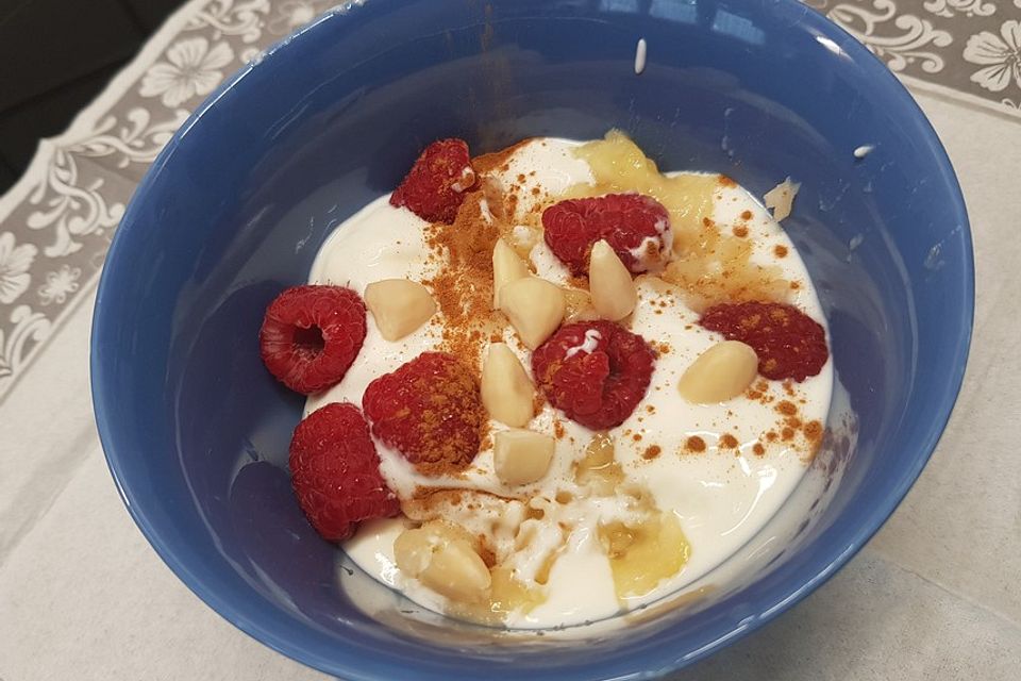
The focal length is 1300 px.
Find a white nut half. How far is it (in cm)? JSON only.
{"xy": [611, 283], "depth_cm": 22.8}
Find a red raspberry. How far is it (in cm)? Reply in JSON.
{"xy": [338, 471], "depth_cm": 22.0}
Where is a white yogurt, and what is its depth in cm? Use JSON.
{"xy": [671, 479], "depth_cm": 21.9}
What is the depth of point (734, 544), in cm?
21.5
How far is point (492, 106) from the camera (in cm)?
25.1
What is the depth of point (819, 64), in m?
0.219
